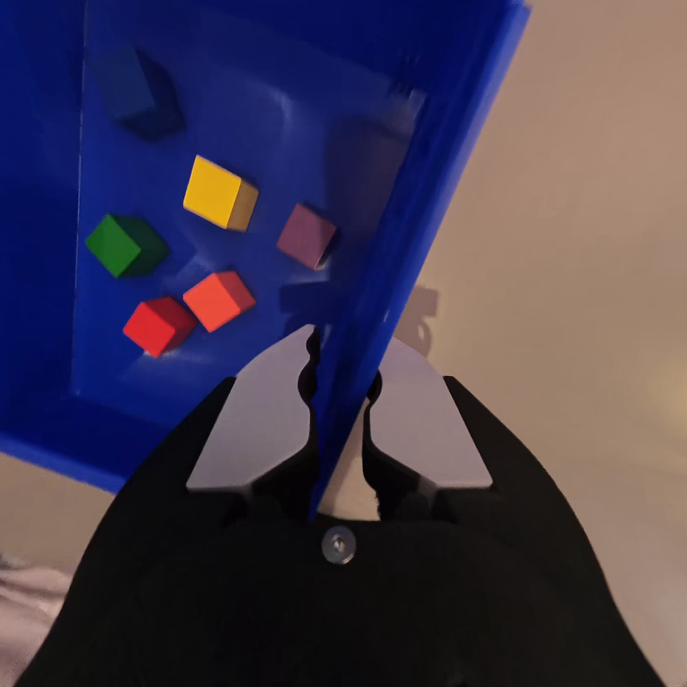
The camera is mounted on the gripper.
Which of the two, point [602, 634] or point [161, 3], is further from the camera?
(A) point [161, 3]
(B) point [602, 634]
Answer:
A
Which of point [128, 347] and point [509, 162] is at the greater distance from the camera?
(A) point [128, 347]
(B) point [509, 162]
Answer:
A
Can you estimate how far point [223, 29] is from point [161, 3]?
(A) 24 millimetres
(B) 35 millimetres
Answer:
B
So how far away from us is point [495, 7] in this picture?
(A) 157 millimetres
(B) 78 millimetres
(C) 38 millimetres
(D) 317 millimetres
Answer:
B
